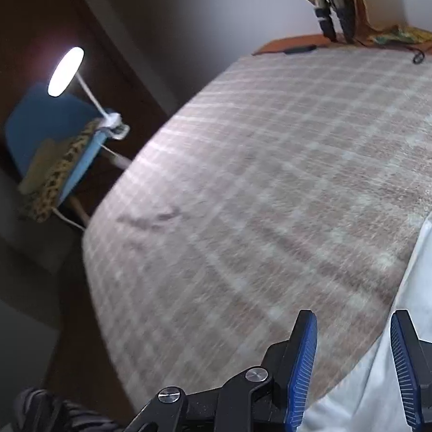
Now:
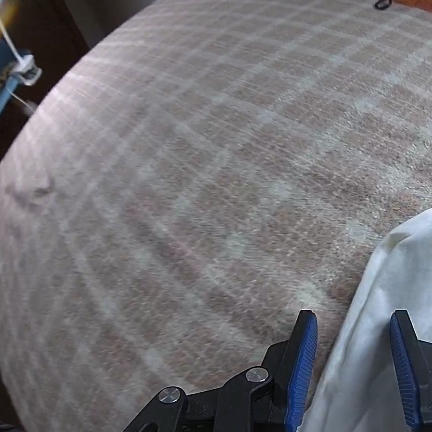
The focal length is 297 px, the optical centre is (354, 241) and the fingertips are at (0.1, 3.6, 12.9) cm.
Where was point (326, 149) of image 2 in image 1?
[391, 173]
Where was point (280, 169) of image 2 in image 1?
[362, 187]
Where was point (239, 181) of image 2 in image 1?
[335, 197]
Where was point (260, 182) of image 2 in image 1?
[349, 196]
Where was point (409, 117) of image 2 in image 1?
out of view
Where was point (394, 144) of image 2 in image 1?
out of view
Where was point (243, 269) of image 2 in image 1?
[343, 248]
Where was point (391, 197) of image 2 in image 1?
out of view
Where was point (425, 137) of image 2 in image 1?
out of view
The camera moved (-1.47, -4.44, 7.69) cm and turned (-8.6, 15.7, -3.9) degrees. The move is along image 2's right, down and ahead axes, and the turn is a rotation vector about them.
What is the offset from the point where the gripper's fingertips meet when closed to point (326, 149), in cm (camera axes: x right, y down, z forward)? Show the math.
Same point in image 1: (391, 173)
Lens distortion: small
Without the rotation = (391, 173) rotated by (8.6, -15.7, 3.9) degrees = (315, 124)
Shift in y = 124 − 149 = -25 px
Pixels from centre = 124 − 241 = -117 px
Depth = (focal length × move down − pixels from centre × move ahead) ÷ shift = (297 × (-4.44) − (-117) × 7.69) ÷ (-25) = (-1318.68 − (-899.73)) ÷ (-25) = -418.95 ÷ (-25) = 16.8 cm
Right of the camera ≈ -1.6 cm
Down from the camera ≈ -5.4 cm
From the fingertips = (right, down, depth) − fingertips = (-1.6, -5.4, 16.8) − (0.1, 3.6, 12.9) = (-1.7, -9.0, 3.9) cm
Between the fingers? no
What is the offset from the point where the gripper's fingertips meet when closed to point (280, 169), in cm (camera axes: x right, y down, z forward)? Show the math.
Same point in image 1: (362, 187)
Lens distortion: too large to triangulate
Depth ≈ 15.9 cm
Right of the camera ≈ -4.1 cm
Down from the camera ≈ -4.1 cm
From the fingertips = (right, down, depth) − fingertips = (-4.1, -4.1, 15.9) − (0.1, 3.6, 12.9) = (-4.2, -7.7, 3.0) cm
Between the fingers? no
